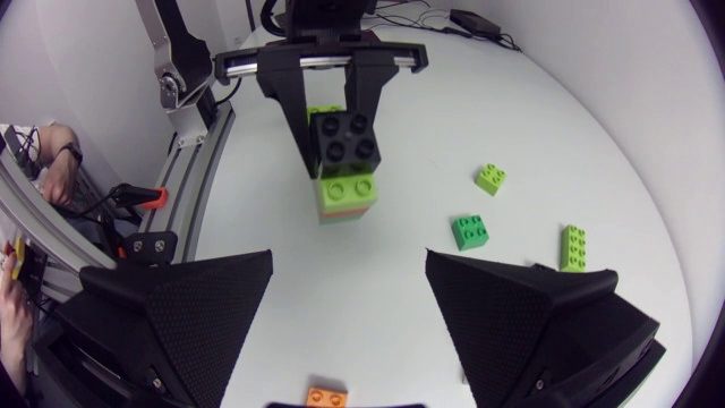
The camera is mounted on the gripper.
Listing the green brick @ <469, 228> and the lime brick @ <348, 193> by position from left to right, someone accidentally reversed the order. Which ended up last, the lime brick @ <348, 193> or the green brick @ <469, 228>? the lime brick
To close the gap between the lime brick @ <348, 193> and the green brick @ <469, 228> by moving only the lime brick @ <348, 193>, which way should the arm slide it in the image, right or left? right
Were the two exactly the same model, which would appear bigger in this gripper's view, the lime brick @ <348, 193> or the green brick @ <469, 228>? the lime brick
